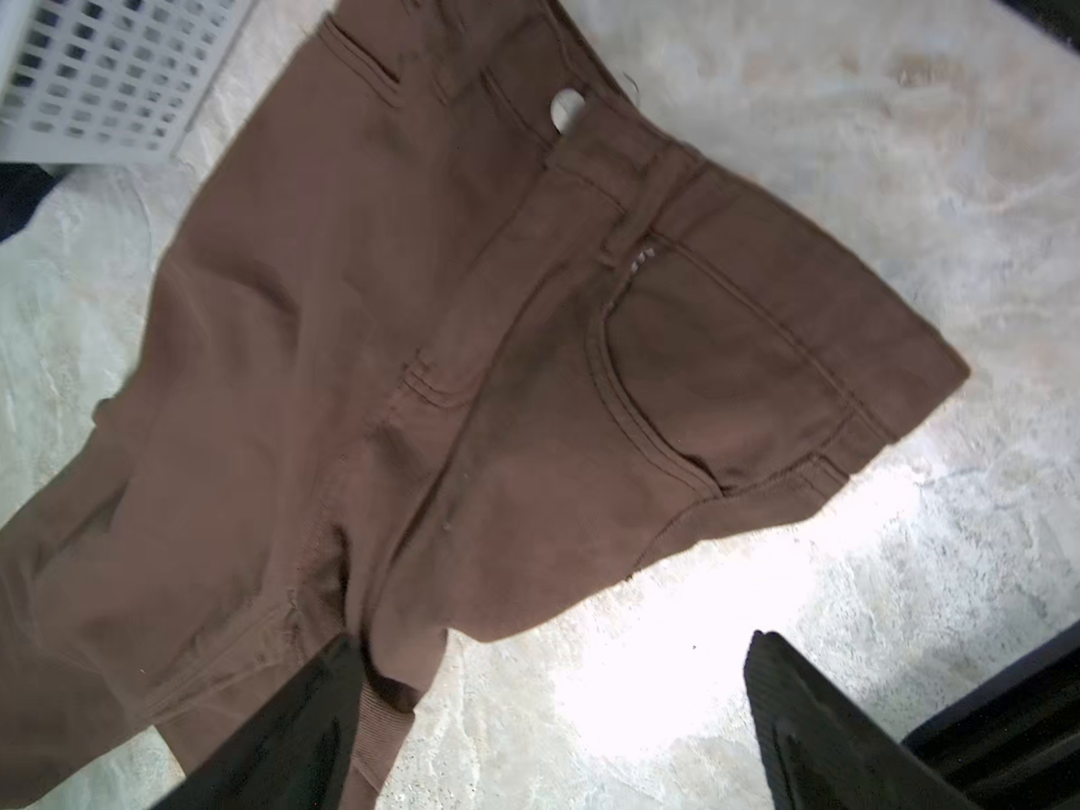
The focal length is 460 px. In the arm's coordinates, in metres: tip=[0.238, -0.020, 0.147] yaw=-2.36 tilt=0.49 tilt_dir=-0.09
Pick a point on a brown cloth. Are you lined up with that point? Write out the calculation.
Brown cloth: at (509, 358)
Where the gripper would land: (622, 508)
Error right in the picture ≈ -0.057 m
Error up in the picture ≈ 0.056 m
Picture right, in the arm's axes = (cos(yaw), sin(yaw)) = (cos(-2.36), sin(-2.36)) = (-0.710, -0.704)
Picture up, in the arm's axes = (-sin(yaw), cos(yaw)) = (0.704, -0.710)
Move = error right * picture right + error up * picture up = -0.057 * (-0.710, -0.704) + 0.056 * (0.704, -0.710) = (0.080, 0.000) m
New position = tip + move = (0.238, -0.020) + (0.080, 0.000) = (0.318, -0.020) m
Length of the move = sqrt(0.080^2 + 0.000^2) = 0.080 m
Lined up (within 0.02 m)? 0.080 >= 0.02, so no
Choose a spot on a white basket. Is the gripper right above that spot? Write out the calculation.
White basket: at (86, 82)
Where the gripper would land: (622, 508)
Error right in the picture ≈ -0.266 m
Error up in the picture ≈ 0.184 m
Picture right, in the arm's axes = (cos(yaw), sin(yaw)) = (cos(-2.36), sin(-2.36)) = (-0.710, -0.704)
Picture up, in the arm's axes = (-sin(yaw), cos(yaw)) = (0.704, -0.710)
Move = error right * picture right + error up * picture up = -0.266 * (-0.710, -0.704) + 0.184 * (0.704, -0.710) = (0.318, 0.057) m
New position = tip + move = (0.238, -0.020) + (0.318, 0.057) = (0.556, 0.037) m
Length of the move = sqrt(0.318^2 + 0.057^2) = 0.323 m
Lined up (within 0.02 m)? 0.323 >= 0.02, so no
